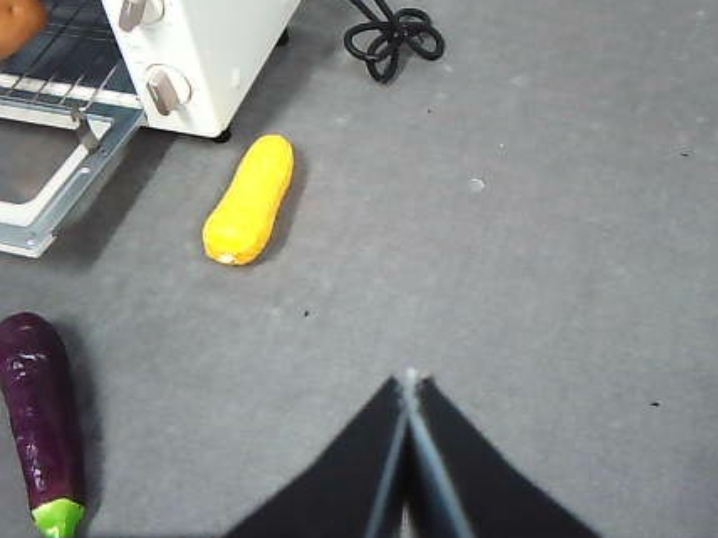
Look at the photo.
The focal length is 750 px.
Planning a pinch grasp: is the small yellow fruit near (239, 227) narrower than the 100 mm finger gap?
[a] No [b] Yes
b
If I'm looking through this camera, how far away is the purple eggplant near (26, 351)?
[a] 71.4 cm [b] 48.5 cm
b
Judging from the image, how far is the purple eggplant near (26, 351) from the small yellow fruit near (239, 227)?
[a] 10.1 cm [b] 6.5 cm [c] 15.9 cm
c
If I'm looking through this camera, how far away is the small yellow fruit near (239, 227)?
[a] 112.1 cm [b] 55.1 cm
b
